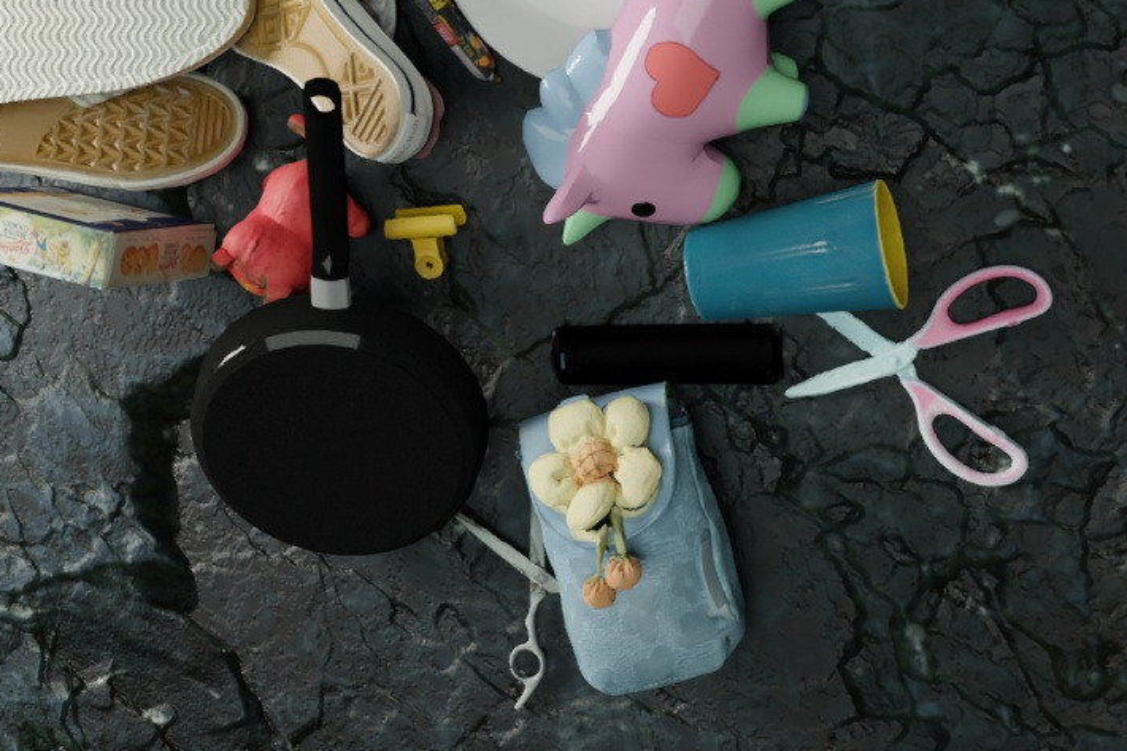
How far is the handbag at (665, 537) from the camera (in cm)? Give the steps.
Opposite edges: (598, 396), (683, 681)
Physical span parallel to the image plane ≈ 18.8 cm
Apparent span = √((683 - 598)² + (681 - 396)²) = 297 px
Focal length ≈ 1460 px
Distance = focal length · physical span / apparent span = 1460 · 18.8 / 297 = 92.4 cm
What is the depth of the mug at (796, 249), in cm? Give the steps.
Opposite edges: (686, 284), (903, 242)
Physical span parallel to the image plane ≈ 13.5 cm
Apparent span = √((903 - 686)² + (284 - 242)²) = 221 px
Distance = focal length · physical span / apparent span = 1460 · 13.5 / 221 = 89.2 cm
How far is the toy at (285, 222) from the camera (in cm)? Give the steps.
Opposite edges: (350, 196), (268, 301)
Physical span parallel to the image plane ≈ 9.1 cm
Apparent span = √((350 - 268)² + (301 - 196)²) = 133 px
Distance = focal length · physical span / apparent span = 1460 · 9.1 / 133 = 99.9 cm
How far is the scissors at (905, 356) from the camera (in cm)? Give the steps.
Opposite edges: (786, 394), (1051, 290)
Physical span parallel to the image plane ≈ 17.5 cm
Apparent span = √((1051 - 786)² + (394 - 290)²) = 285 px
Distance = focal length · physical span / apparent span = 1460 · 17.5 / 285 = 89.6 cm
